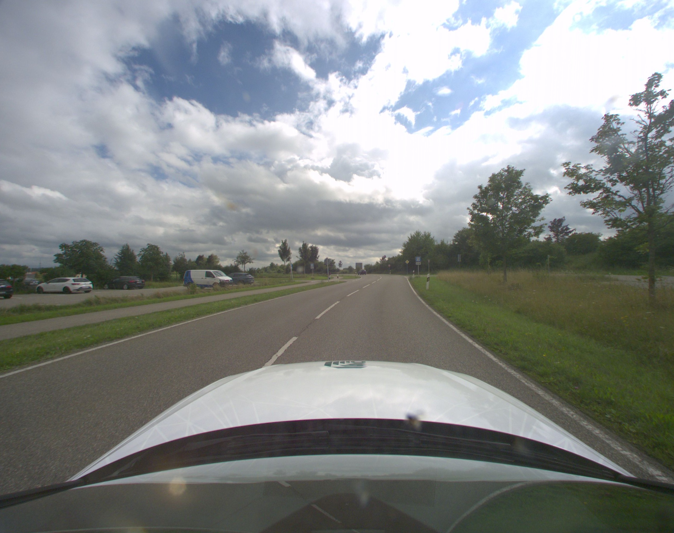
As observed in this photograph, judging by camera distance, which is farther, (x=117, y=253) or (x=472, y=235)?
(x=117, y=253)

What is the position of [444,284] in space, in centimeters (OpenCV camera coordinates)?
(810, 149, 1986)

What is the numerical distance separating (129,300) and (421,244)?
53.2 meters

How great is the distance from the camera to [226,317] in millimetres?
7745

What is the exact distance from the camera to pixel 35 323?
326 inches

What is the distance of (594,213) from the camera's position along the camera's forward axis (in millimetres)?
8039

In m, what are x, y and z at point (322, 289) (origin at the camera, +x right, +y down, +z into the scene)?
(-1.48, 1.79, 19.10)

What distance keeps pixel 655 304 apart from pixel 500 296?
13.7 feet

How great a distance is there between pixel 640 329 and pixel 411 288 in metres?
12.0

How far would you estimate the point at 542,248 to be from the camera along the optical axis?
3493cm

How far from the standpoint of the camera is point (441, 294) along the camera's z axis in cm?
1318

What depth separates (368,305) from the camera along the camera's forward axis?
10.1 meters

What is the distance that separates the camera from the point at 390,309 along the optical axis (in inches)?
351

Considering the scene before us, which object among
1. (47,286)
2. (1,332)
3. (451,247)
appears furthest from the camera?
(451,247)

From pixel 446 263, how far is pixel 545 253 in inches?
625

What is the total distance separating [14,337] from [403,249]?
53922mm

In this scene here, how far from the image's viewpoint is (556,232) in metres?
41.2

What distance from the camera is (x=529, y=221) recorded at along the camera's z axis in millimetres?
14050

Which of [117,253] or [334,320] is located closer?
[334,320]

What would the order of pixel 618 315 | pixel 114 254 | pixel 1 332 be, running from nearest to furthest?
pixel 618 315 → pixel 1 332 → pixel 114 254

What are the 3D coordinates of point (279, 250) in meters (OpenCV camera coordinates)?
(-12.58, -2.93, 51.30)

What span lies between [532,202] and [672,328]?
445 inches

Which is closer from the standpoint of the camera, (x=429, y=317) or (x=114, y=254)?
(x=429, y=317)
